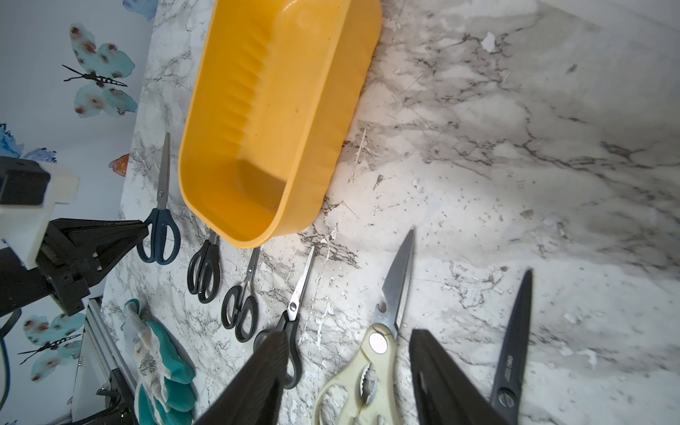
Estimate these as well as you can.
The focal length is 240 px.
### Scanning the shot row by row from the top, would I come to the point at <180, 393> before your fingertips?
No

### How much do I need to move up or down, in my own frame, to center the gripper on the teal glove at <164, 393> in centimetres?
Down 26.4 cm

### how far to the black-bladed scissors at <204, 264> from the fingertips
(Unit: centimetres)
28.7 cm

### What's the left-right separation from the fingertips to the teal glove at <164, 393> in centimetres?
Left 24.3 cm

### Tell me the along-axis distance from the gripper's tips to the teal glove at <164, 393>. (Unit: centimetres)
12.2 cm

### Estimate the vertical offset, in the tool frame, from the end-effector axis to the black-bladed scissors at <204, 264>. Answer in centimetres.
Down 11.3 cm

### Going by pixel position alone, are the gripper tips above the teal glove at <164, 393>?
Yes

